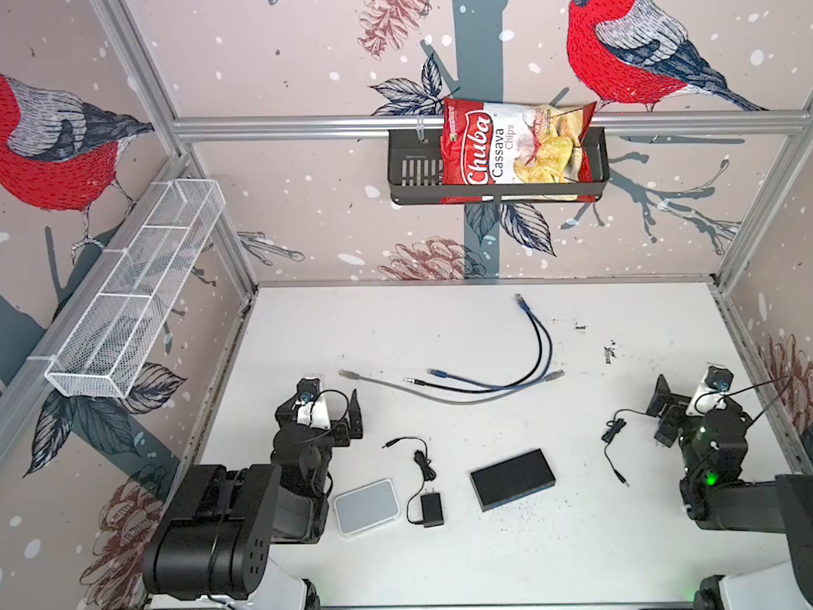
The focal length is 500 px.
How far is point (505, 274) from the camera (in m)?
1.283
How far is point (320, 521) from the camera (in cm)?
70.6
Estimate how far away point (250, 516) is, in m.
0.473
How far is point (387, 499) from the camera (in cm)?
86.9
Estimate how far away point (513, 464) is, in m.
0.912
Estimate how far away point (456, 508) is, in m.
0.883
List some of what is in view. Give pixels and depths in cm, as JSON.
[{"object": "black power adapter with cord", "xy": [431, 501], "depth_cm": 86.6}]
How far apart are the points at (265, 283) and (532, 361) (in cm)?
71.1
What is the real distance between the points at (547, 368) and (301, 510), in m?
0.595
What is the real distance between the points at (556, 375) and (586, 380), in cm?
6.5
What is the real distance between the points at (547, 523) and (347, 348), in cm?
56.1
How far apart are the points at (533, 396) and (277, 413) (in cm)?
49.3
